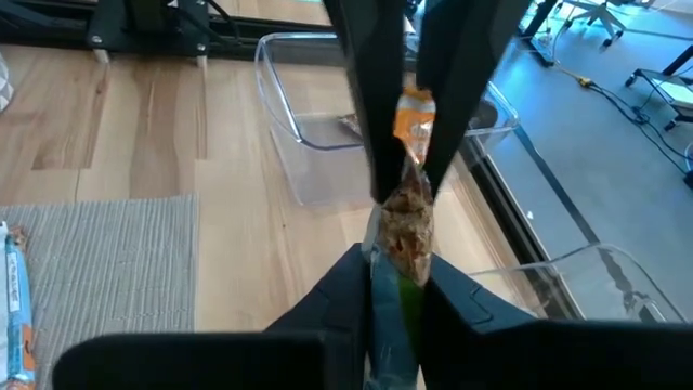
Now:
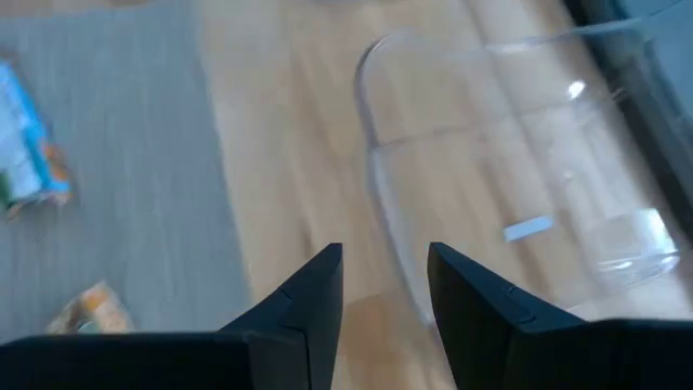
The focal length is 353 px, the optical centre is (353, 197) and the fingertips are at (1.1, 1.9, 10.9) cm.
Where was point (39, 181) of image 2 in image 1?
[7, 371]
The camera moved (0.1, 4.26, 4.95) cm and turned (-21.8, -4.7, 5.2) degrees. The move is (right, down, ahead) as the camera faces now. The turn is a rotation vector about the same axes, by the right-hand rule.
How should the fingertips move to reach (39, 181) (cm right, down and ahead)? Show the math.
In image 1: (7, 371)
Lens distortion: small
With the camera's turn undone = (7, 371) rotated by (21.8, 4.7, -5.2) degrees = (101, 242)
Shift in x = 101 − 39 = 62 px
Pixels from centre = 101 − 353 = -252 px
Depth = (focal length × move right − pixels from centre × move ahead) ÷ shift = (353 × 0.1 − (-252) × 4.95) ÷ 62 = (35.3 − (-1247.4)) ÷ 62 = 1282.7 ÷ 62 = 20.7 cm
Right of the camera ≈ -18.7 cm
Down from the camera ≈ -0.9 cm
Offset = (right, down, depth) − fingertips = (-18.7, -0.9, 20.7) − (1.1, 1.9, 10.9) = (-19.8, -2.8, 9.8) cm
Between the fingers? no
